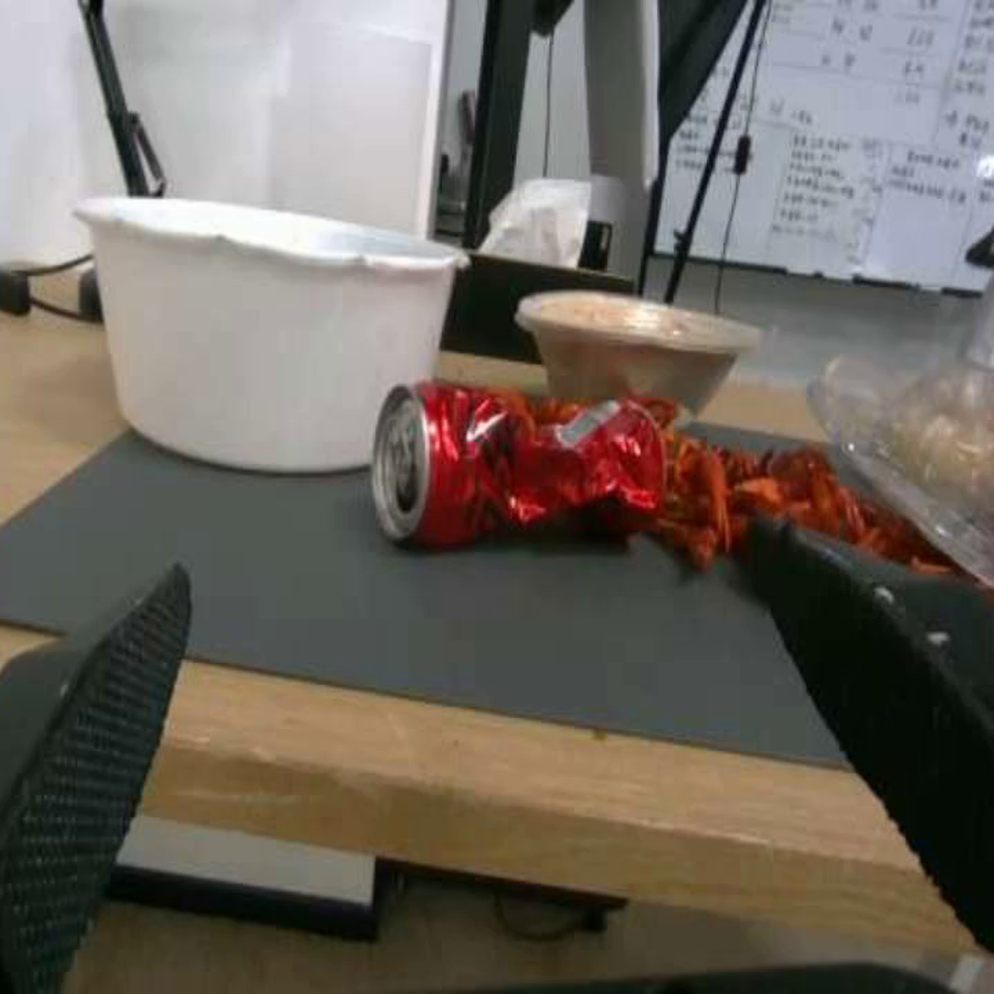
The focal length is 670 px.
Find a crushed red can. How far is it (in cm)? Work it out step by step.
Pixel: (471, 464)
Edge pixels: (373, 459), (664, 482)
Size in pixels = sqrt((664 - 373)^2 + (482 - 459)^2) = 292 px
Actual size: about 13.3 cm
Depth = focal length * actual size / size in pixels = 670 * 13.3 / 292 = 30.5 cm
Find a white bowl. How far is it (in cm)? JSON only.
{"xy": [264, 329], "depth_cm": 31.2}
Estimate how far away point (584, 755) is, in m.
0.196
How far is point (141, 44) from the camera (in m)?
0.731
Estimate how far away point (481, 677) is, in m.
0.221
